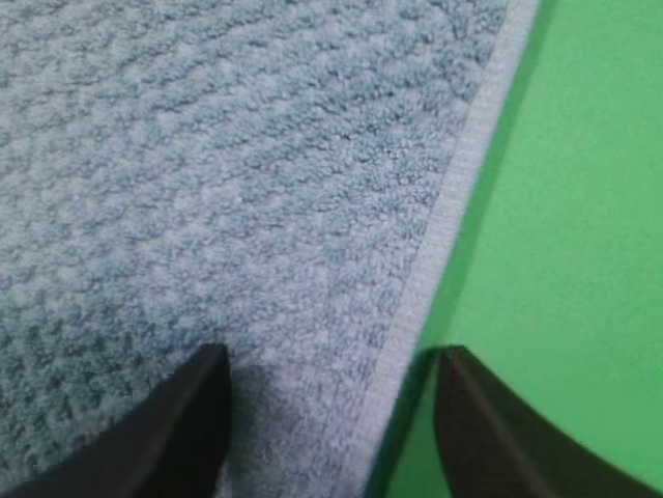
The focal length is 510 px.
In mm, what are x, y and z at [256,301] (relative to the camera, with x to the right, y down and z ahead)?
(-19, 16, 128)

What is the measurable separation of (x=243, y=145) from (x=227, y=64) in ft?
0.070

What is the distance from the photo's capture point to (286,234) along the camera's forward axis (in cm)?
12.7

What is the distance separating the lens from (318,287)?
0.126 meters

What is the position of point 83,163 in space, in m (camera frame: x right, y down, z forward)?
(-0.064, -0.019, 0.133)

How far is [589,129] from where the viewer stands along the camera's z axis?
12.1cm

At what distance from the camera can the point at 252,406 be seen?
0.127 m

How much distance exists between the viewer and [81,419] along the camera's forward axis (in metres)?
0.130

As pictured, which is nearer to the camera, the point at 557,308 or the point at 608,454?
the point at 608,454

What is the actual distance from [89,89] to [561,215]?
0.123 meters

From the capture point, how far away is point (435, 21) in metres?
0.124

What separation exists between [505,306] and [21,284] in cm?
12.3

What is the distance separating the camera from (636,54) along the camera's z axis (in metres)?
0.120

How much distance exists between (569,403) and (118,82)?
136mm

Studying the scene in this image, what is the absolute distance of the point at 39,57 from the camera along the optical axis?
135 mm

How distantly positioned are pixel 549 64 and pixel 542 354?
0.225 ft

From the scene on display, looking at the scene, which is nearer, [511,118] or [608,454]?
[608,454]

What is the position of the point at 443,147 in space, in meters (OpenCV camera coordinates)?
(0.027, -0.021, 0.124)

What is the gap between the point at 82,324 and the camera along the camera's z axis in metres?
0.132

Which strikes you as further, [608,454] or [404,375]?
[404,375]

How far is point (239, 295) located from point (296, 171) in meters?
0.034
